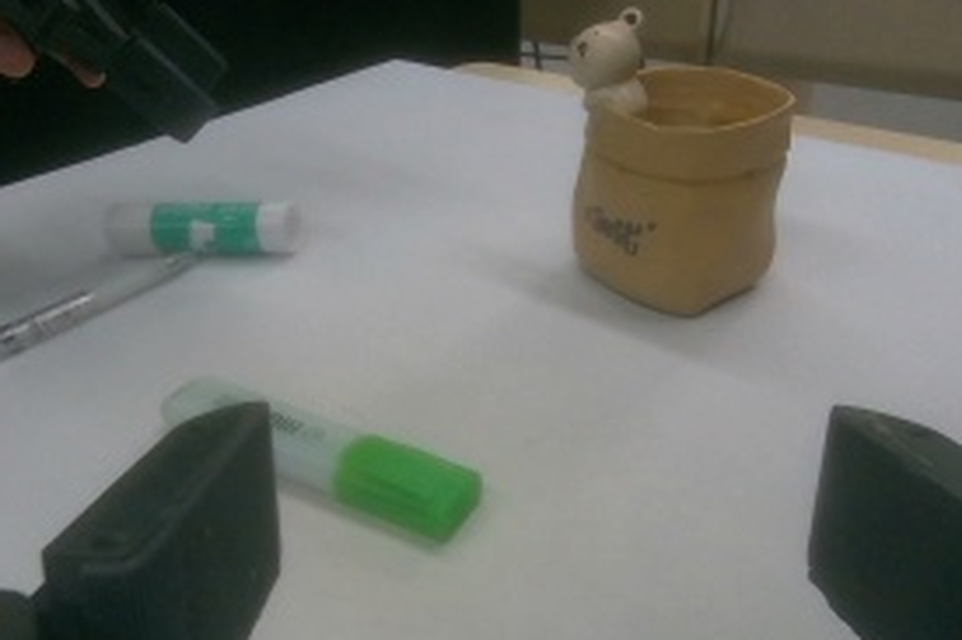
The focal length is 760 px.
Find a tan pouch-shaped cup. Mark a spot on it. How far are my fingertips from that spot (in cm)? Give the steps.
Where the fingertips would meet: at (534, 454), depth ~ 11.2 cm
Tan pouch-shaped cup: at (683, 187), depth ~ 27.3 cm
Forward = object depth - fingertip depth = 27.3 - 11.2 = 16.1 cm
Right of the fingertips ~ 6.7 cm
Down from the fingertips ~ -8.4 cm
Distance = sqrt(forward**2 + right**2 + down**2) = sqrt(16.1**2 + 6.7**2 + (-8.4)**2) = 19.4 cm
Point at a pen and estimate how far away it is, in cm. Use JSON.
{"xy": [22, 333], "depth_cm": 32.4}
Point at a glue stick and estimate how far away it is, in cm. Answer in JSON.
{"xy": [204, 229], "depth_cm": 36.9}
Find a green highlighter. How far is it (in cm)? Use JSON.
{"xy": [330, 459], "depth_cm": 23.5}
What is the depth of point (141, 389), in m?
0.30
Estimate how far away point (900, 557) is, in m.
0.09
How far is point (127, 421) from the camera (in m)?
0.28
